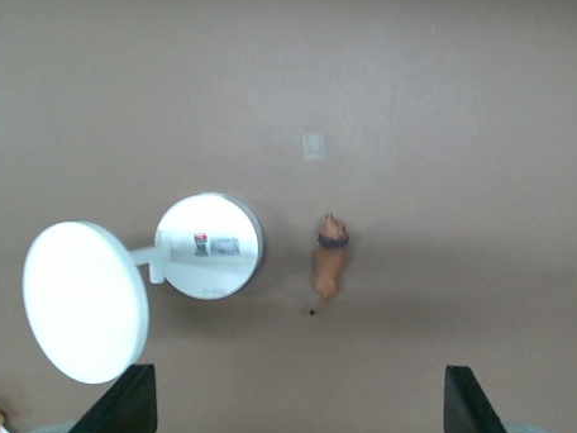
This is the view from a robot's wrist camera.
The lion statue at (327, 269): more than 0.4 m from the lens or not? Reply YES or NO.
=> YES
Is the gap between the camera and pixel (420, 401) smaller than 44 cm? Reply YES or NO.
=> NO
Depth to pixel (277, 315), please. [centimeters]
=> 59.7 cm
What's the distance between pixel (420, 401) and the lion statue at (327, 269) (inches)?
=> 8.4 in
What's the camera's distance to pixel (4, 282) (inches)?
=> 24.8 in
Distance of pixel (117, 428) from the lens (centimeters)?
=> 13.0 cm
